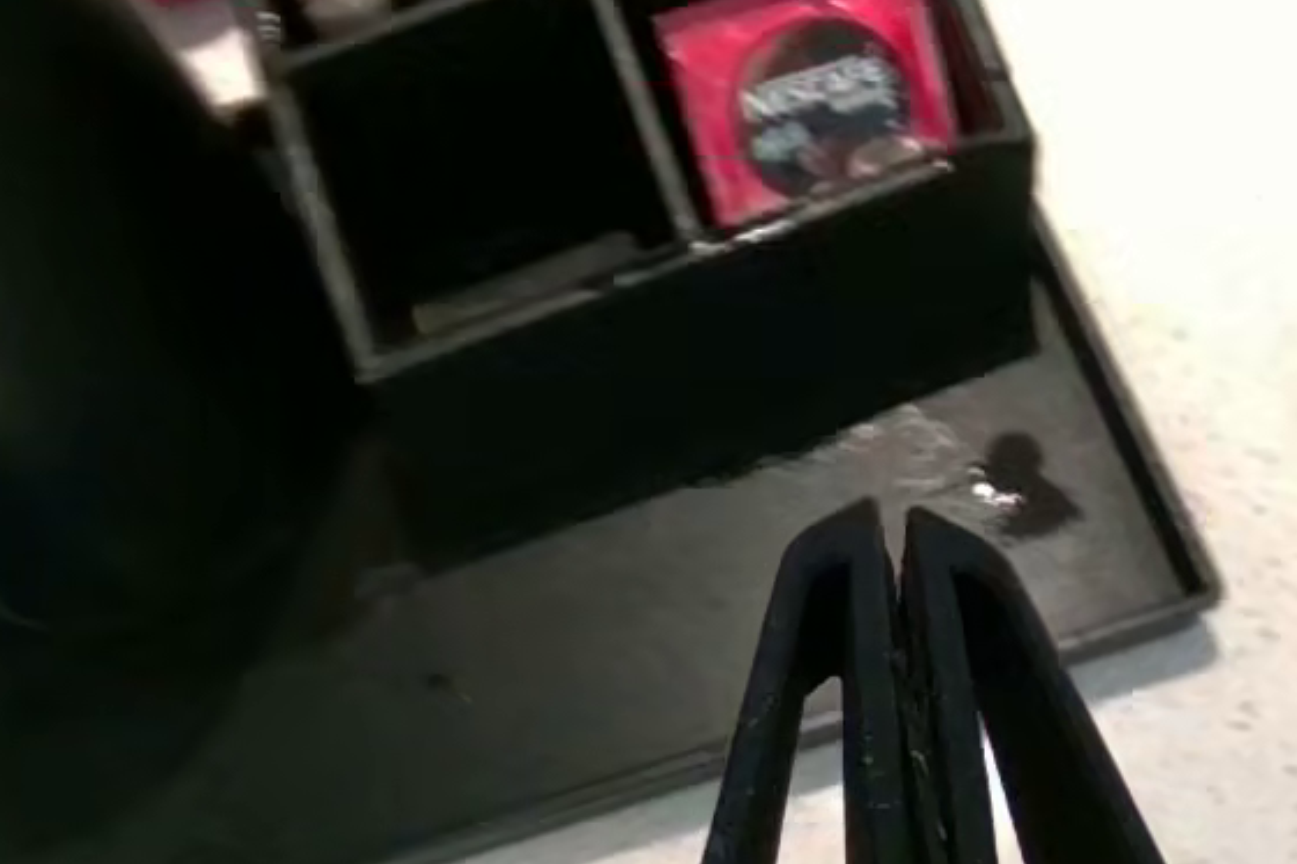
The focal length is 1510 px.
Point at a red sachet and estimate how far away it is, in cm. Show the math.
Position in the image: (809, 66)
Edges: (689, 122), (938, 48)
Size in the image = √((938 − 689)² + (122 − 48)²) = 260 px
Real size ≈ 6.2 cm
Depth = focal length × real size ÷ size in the image = 1510 × 6.2 ÷ 260 = 36.0 cm
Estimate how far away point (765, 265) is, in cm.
33.9
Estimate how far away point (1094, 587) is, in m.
0.359
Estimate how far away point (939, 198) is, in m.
0.337
